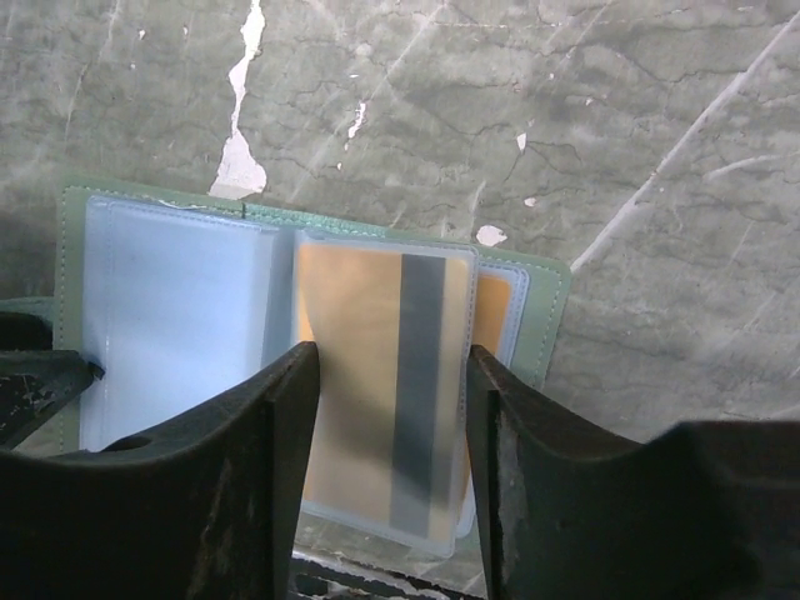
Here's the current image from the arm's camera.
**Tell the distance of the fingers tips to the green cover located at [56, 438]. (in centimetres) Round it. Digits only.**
14

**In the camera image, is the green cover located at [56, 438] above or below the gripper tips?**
below

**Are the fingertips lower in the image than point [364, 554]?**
no

